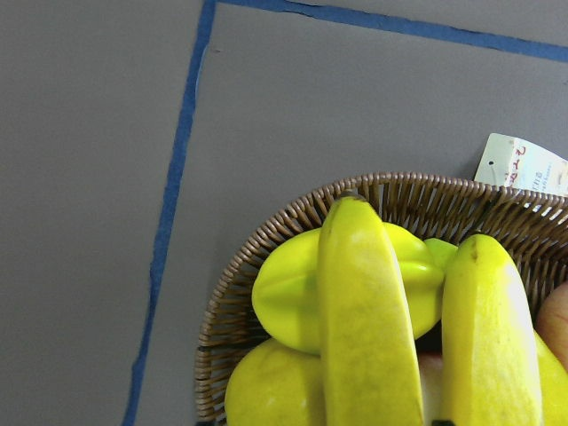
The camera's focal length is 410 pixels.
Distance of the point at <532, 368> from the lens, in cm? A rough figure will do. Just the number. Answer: 18
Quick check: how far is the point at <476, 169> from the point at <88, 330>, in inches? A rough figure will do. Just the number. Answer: 11
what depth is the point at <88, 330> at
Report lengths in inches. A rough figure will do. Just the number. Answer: 11
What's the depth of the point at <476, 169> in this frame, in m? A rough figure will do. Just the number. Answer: 0.27
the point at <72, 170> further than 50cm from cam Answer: No.
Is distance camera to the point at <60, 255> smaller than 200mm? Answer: No.
